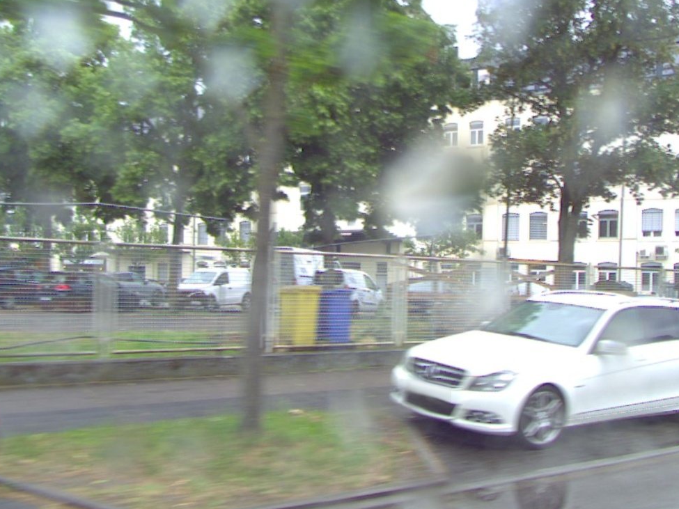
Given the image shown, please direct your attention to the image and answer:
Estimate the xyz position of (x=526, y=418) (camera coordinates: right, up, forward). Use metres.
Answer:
(1.81, -1.53, 6.68)

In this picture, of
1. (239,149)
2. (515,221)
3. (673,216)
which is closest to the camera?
(239,149)

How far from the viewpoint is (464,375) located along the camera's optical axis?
21.9 ft

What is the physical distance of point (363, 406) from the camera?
7802mm

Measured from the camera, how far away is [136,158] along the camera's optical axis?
2522 cm

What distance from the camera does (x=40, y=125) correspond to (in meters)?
22.8

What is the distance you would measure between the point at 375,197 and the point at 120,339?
12.7 meters

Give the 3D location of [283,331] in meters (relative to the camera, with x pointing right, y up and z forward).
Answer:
(-0.95, -1.24, 11.33)

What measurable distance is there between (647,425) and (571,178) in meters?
12.0

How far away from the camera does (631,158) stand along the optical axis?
16031 mm

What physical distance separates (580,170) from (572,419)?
12050 millimetres

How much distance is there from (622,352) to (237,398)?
4.18 m

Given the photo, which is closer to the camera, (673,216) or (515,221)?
(673,216)

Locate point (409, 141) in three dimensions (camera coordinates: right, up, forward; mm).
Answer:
(1943, 3018, 19316)

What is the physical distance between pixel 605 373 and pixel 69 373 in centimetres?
658

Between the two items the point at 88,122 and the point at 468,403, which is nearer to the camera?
the point at 468,403

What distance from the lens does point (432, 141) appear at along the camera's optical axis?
20.0m

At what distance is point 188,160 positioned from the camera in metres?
21.5

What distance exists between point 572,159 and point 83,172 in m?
15.9

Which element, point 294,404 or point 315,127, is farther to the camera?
point 294,404

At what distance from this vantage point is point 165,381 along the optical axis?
9.24 m

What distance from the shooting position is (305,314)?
11.3 meters

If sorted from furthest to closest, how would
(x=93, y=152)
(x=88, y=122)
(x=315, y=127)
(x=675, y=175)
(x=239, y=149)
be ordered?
(x=93, y=152)
(x=88, y=122)
(x=239, y=149)
(x=675, y=175)
(x=315, y=127)
